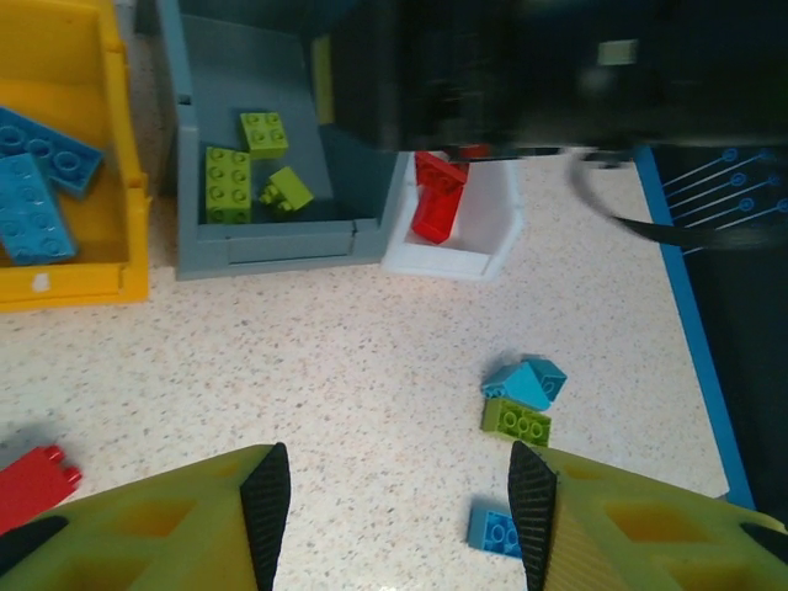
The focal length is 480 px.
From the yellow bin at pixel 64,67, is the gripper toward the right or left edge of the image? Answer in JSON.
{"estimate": "right"}
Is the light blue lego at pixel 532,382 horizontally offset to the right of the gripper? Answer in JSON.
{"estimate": true}
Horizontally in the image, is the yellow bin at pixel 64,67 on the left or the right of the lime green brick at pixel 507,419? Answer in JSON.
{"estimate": "left"}
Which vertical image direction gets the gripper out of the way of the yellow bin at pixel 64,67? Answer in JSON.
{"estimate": "down"}
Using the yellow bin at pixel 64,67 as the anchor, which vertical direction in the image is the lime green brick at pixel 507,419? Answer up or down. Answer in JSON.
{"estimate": "down"}
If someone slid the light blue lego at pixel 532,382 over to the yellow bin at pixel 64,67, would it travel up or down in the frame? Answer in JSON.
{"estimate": "up"}
